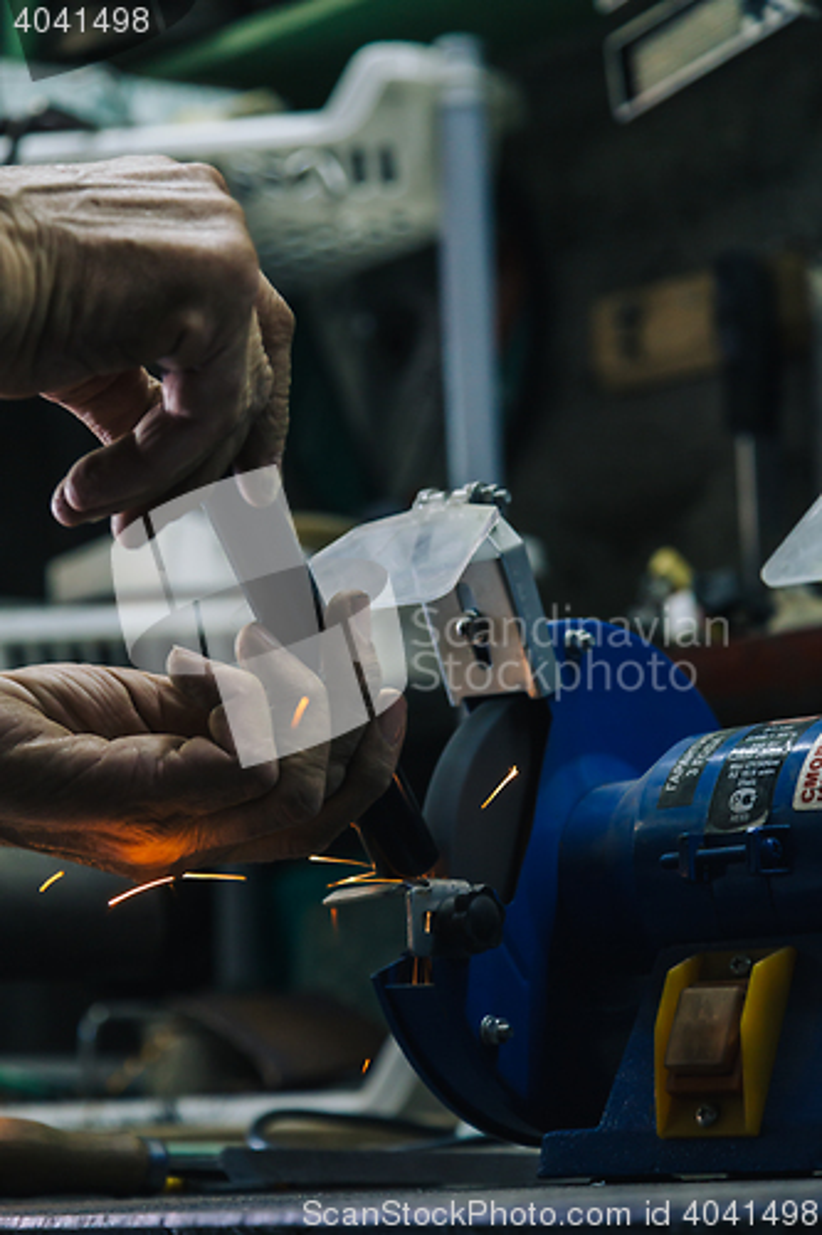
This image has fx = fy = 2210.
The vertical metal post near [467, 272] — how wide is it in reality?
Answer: 0.03 m
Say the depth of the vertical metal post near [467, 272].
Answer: 1.51 m
